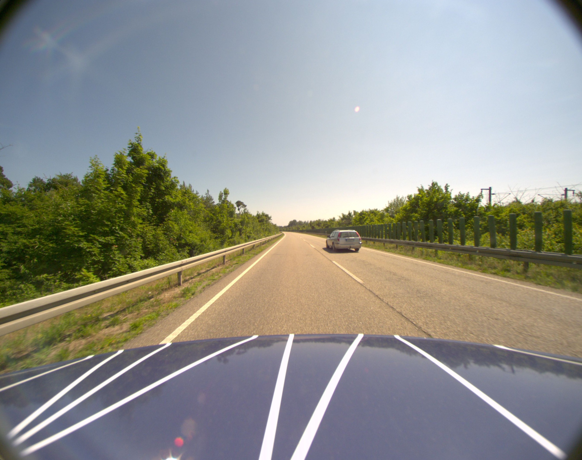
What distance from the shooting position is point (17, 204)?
62.9ft

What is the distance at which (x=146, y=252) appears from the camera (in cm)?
1026

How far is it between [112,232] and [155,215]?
18.8 feet

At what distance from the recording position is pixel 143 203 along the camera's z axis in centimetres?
1182

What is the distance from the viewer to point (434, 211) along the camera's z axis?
18.2 m

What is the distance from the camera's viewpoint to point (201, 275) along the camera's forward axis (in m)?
8.24

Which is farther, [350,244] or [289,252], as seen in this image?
[289,252]

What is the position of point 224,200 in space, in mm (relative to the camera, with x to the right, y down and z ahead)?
(-7342, -3402, 22102)

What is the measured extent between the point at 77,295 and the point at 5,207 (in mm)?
21701

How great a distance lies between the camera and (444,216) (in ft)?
56.8

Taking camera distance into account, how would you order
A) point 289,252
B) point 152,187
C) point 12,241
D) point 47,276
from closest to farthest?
point 47,276 < point 152,187 < point 289,252 < point 12,241

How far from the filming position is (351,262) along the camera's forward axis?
1011 centimetres

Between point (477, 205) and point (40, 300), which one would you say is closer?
point (40, 300)

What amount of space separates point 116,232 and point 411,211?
23.0 m

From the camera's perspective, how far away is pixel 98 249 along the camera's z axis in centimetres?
738

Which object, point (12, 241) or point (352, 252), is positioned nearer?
point (352, 252)

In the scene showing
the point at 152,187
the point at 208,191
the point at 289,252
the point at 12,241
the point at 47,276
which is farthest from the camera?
the point at 208,191

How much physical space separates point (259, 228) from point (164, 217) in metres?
27.6

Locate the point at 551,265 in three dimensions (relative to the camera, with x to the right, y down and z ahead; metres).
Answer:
(7.08, 0.90, 5.59)

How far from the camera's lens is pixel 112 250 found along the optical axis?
7.63 metres

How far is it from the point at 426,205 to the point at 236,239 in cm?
2109

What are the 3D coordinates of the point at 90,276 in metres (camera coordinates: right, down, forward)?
(-7.13, 1.57, 7.22)

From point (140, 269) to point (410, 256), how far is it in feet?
43.5
